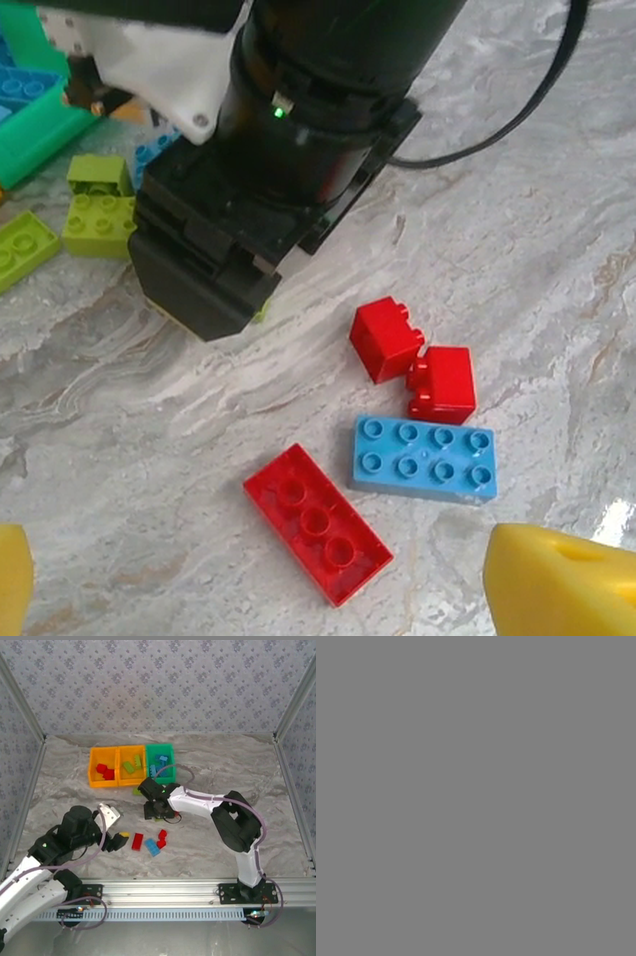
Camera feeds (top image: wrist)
Tell me whether the blue brick located at (424, 458) is left or right of the end effector. right
Is the flat red brick located at (318, 523) sitting left or right of the fingertips? right
Question for the scene: gripper goes 10 inches ahead in its facing direction — is the blue brick located at (424, 458) still beyond it? no
Along the approach vector, what's the offset from the TCP to the flat red brick located at (318, 523) (inches)? 4.8
